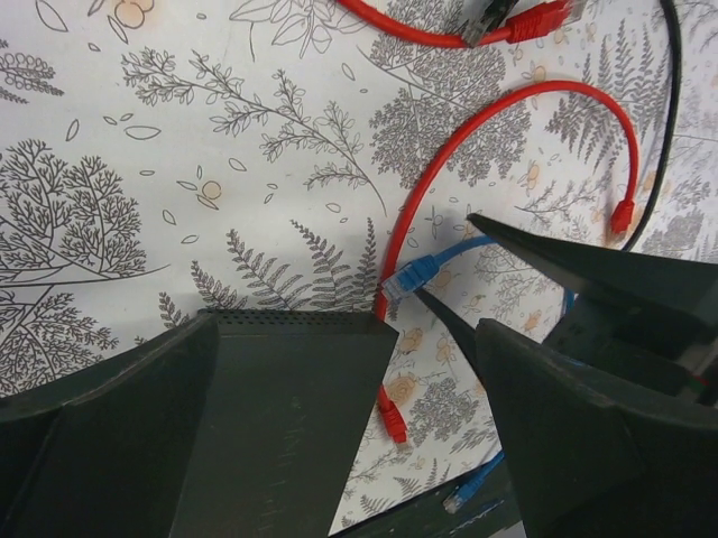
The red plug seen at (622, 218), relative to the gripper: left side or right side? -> Right.
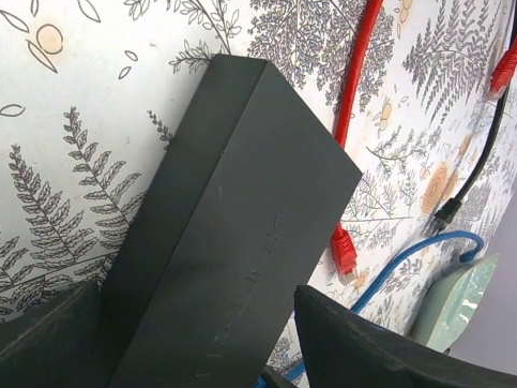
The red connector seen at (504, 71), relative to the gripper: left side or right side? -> Right.
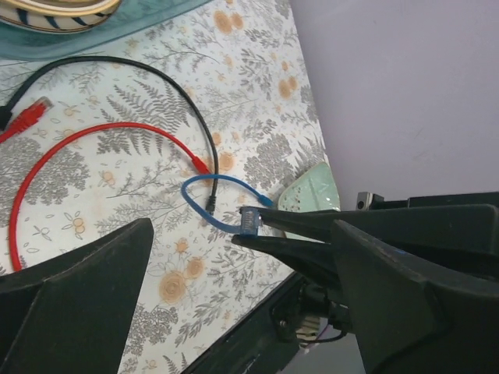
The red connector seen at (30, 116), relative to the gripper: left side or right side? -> Left.
